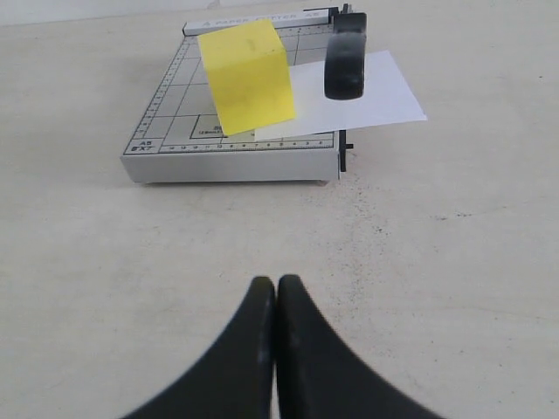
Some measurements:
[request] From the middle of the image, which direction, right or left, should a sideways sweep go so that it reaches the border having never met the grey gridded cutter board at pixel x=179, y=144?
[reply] right
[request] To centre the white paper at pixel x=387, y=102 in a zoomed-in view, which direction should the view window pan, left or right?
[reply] right
